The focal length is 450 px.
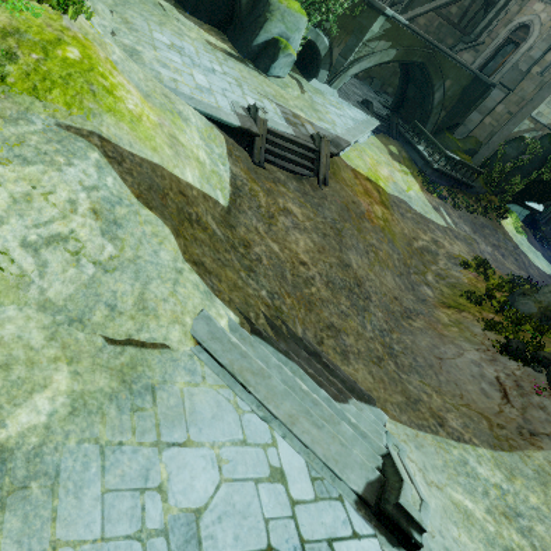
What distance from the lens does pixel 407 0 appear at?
31291 millimetres

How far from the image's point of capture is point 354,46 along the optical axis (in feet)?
76.2

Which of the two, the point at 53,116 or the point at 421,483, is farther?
the point at 421,483

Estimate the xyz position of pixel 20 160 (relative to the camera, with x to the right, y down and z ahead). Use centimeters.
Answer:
(-388, -175, 620)

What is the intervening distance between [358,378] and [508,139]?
24657 millimetres

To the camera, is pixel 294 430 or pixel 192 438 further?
pixel 294 430

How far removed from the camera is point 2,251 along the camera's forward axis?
5.54m

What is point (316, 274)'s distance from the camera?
1247 cm

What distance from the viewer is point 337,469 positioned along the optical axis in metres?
6.96

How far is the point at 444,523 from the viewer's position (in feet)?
28.5

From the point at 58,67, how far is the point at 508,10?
3109 cm

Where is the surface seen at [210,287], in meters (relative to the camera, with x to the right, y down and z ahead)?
(-1.22, 0.18, 8.10)

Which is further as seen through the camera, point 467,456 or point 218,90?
point 218,90

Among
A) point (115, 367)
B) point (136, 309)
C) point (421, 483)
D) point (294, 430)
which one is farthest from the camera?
point (421, 483)

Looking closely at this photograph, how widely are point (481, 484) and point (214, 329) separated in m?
6.64

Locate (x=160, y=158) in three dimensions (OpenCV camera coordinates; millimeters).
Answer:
(-2509, -2531, 9187)

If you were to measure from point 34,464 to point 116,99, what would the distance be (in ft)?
24.2

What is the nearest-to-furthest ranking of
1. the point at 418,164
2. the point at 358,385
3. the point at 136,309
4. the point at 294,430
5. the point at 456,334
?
the point at 136,309, the point at 294,430, the point at 358,385, the point at 456,334, the point at 418,164

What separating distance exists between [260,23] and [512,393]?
17.4 meters

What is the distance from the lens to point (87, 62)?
887 cm

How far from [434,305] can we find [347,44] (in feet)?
49.4

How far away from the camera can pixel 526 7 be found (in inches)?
1125

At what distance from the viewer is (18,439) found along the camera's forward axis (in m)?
4.59
